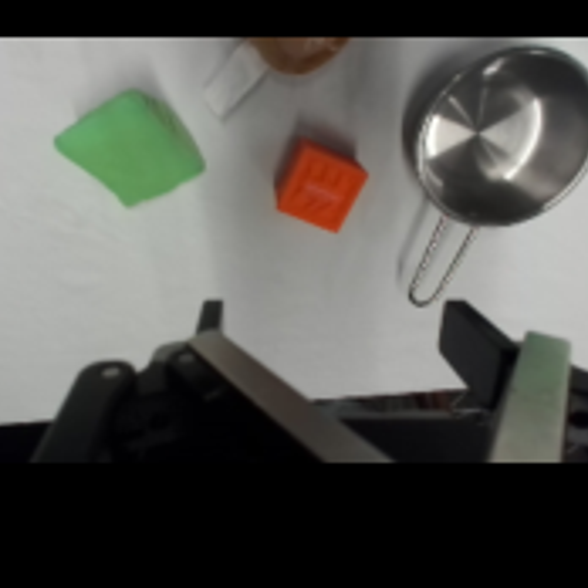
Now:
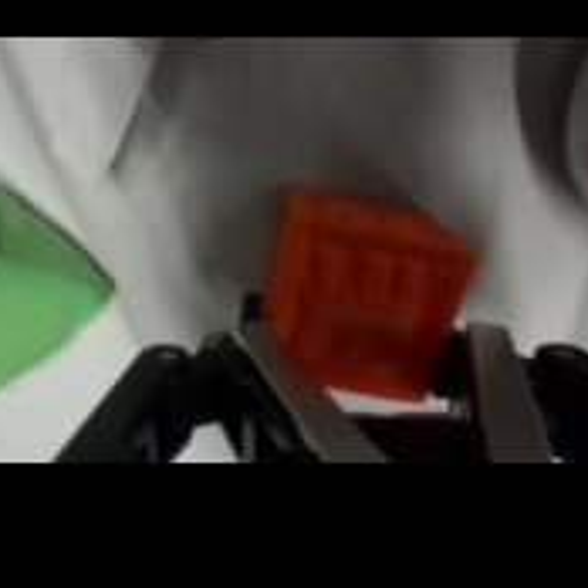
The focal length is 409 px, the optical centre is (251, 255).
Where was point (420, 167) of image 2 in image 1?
[356, 141]
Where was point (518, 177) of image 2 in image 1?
[395, 155]
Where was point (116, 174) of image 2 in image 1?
[221, 112]
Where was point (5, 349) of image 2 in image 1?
[152, 182]
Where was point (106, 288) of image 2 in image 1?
[202, 165]
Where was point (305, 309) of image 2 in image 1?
[297, 182]
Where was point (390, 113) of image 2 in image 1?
[348, 114]
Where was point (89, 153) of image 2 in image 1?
[221, 102]
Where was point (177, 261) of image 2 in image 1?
[238, 160]
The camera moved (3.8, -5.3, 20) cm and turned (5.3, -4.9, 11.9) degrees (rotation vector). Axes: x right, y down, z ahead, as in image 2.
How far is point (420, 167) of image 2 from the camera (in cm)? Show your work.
Match in image 1: (356, 141)
Lens distortion: small
Corrected for the turn = (356, 141) rotated by (-5.3, 4.9, -11.9) degrees = (369, 156)
Parallax in x = 369 - 420 = -51 px
Pixels from centre = 369 - 251 = 118 px
Depth = (focal length * move right - pixels from centre * move ahead) / parallax = (409 * 3.8 - 118 * 20) / (-51) = (1554.2 - 2360) / (-51) = -805.8 / (-51) = 15.8 cm
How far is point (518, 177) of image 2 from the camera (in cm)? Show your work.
Match in image 1: (395, 155)
Lens distortion: small
Corrected for the turn = (395, 155) rotated by (-5.3, 4.9, -11.9) degrees = (411, 160)
Parallax in x = 411 - 518 = -107 px
Pixels from centre = 411 - 251 = 160 px
Depth = (focal length * move right - pixels from centre * move ahead) / parallax = (409 * 3.8 - 160 * 20) / (-107) = (1554.2 - 3200) / (-107) = -1645.8 / (-107) = 15.4 cm
